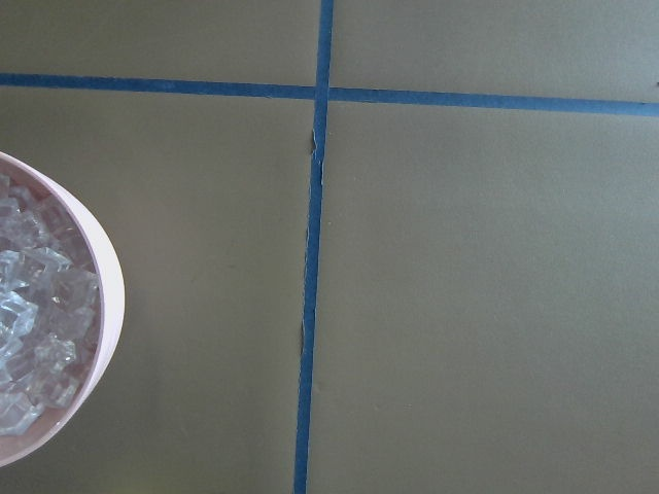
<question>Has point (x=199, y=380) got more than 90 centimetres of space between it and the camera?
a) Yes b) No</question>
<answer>b)</answer>
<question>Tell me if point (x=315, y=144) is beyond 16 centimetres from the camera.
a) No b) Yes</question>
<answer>b)</answer>
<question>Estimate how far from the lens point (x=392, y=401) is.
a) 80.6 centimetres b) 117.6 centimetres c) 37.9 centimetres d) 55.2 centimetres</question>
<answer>c)</answer>
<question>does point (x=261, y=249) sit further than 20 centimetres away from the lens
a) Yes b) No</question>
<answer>a)</answer>
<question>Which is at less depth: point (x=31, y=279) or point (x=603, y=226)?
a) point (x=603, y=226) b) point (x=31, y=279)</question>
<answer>b)</answer>
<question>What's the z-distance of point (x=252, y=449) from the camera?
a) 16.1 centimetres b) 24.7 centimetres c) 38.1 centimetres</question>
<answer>c)</answer>
